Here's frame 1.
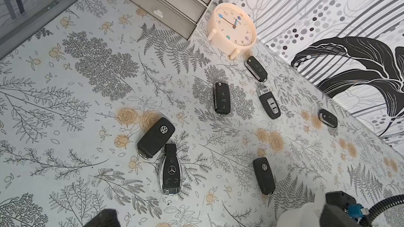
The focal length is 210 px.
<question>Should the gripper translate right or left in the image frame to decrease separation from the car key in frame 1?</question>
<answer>right</answer>
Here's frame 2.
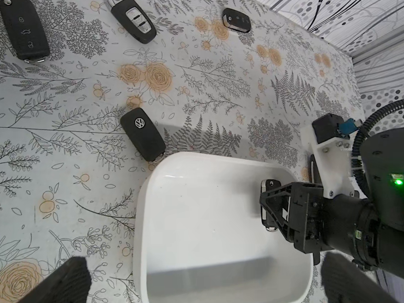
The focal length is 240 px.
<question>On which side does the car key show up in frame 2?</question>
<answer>left</answer>
